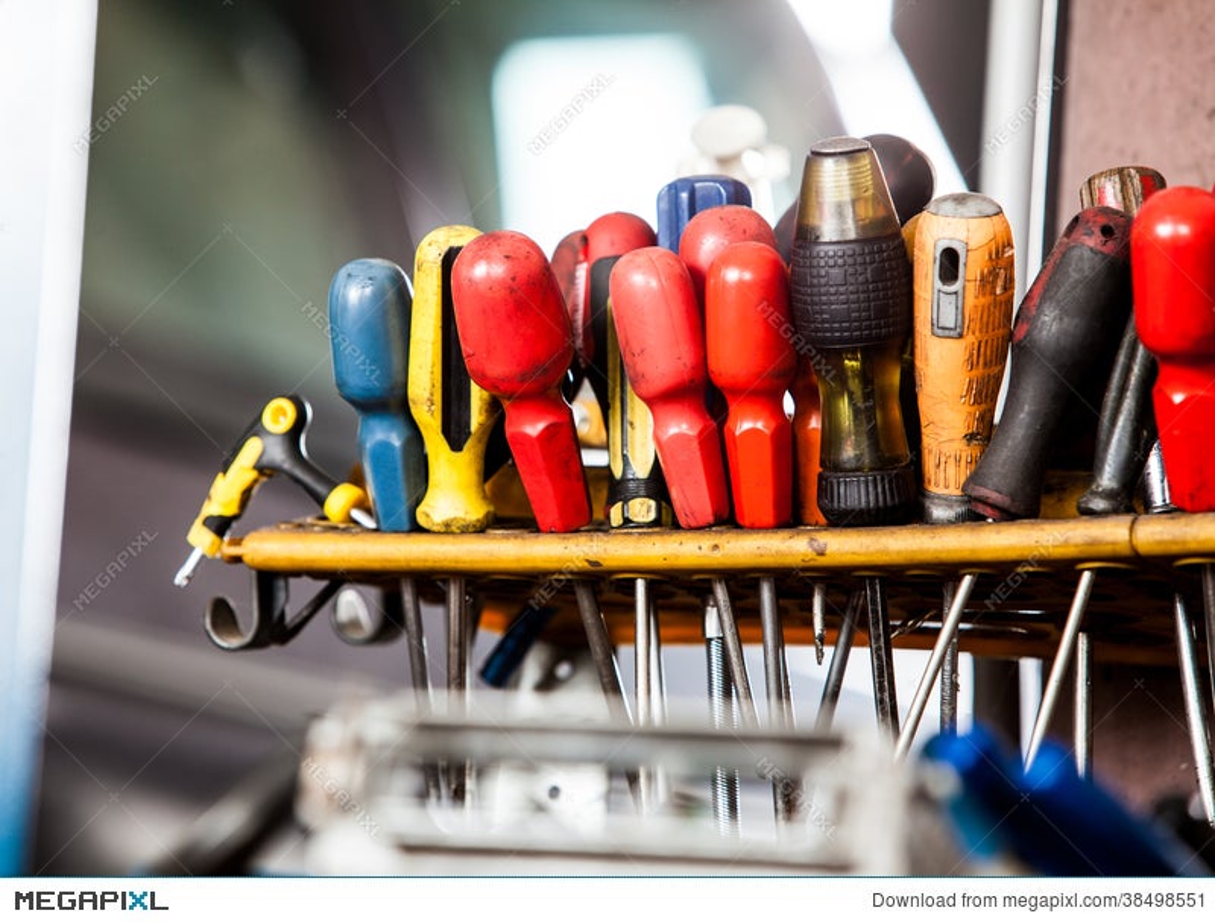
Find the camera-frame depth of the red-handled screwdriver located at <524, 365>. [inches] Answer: Depth: 27.2 in.
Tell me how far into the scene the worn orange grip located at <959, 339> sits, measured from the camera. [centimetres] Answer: Close to 66.5 cm.
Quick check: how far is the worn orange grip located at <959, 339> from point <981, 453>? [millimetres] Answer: My estimate is 40 mm.
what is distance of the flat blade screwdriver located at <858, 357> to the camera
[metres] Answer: I'd say 0.670 m.
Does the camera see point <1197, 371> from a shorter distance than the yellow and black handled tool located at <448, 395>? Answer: yes
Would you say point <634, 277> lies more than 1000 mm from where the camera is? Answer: no
